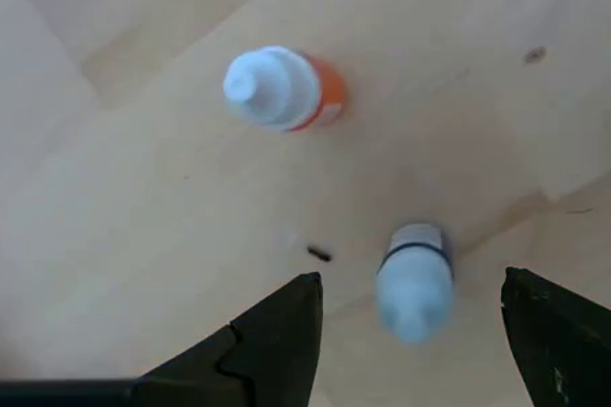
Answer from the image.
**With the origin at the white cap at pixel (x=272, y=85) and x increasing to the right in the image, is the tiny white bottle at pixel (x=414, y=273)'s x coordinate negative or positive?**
Positive.

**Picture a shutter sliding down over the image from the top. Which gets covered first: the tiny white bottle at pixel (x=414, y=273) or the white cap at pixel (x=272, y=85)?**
The white cap.

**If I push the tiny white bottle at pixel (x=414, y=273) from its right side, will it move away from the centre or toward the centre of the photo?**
Toward the centre.

